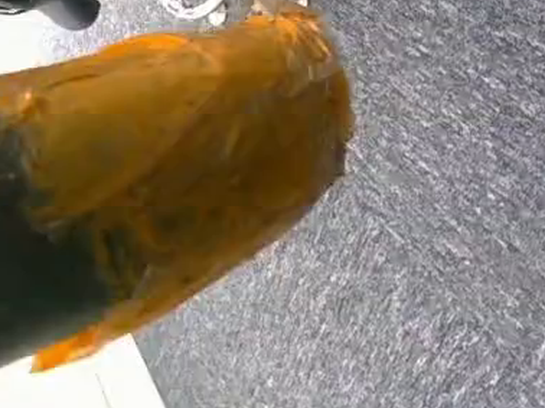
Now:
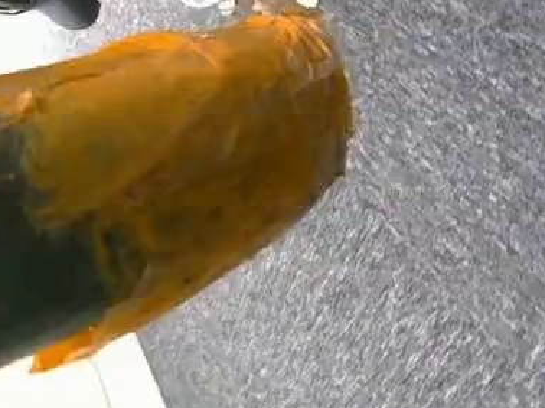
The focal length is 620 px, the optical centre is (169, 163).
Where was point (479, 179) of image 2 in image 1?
[476, 178]
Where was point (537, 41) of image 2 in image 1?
[527, 37]
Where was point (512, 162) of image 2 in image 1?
[509, 159]
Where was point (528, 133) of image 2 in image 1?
[523, 129]
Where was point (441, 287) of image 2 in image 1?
[445, 288]
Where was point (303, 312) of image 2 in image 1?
[306, 320]
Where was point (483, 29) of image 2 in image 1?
[473, 29]
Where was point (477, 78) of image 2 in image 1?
[470, 77]
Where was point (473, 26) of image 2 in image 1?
[463, 26]
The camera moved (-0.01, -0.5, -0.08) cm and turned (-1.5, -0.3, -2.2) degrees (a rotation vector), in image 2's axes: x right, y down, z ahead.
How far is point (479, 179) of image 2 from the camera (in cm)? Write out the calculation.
In image 1: (476, 178)
Lens distortion: small
Without the rotation = (476, 178) rotated by (1.5, 0.3, 2.2) degrees = (479, 174)
Shift in y = 174 - 179 = -5 px, too small to triangulate
Depth ≈ 60.6 cm
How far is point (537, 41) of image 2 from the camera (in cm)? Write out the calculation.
In image 1: (527, 37)
Lens distortion: small
Without the rotation = (527, 37) rotated by (1.5, 0.3, 2.2) degrees = (538, 34)
Shift in y = 34 - 41 = -7 px, too small to triangulate
Depth ≈ 54.4 cm
